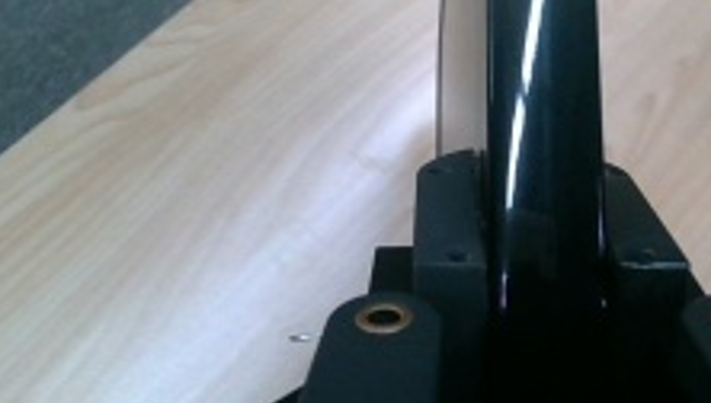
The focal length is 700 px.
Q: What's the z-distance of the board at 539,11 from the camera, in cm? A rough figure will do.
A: 9
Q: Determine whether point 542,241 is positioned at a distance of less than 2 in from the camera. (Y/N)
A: N
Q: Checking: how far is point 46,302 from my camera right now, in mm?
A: 406
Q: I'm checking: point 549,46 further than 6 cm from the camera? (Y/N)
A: Y
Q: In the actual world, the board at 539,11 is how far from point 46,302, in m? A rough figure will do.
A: 0.38
